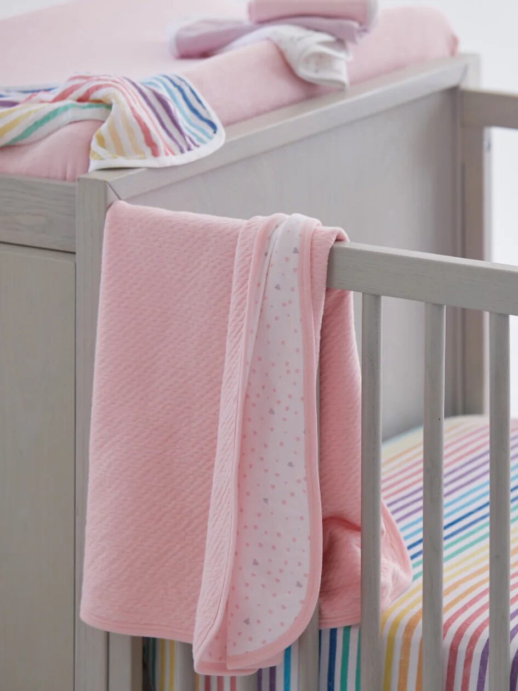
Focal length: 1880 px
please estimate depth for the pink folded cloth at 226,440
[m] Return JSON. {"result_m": 2.08}
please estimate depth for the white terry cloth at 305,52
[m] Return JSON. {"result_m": 2.48}
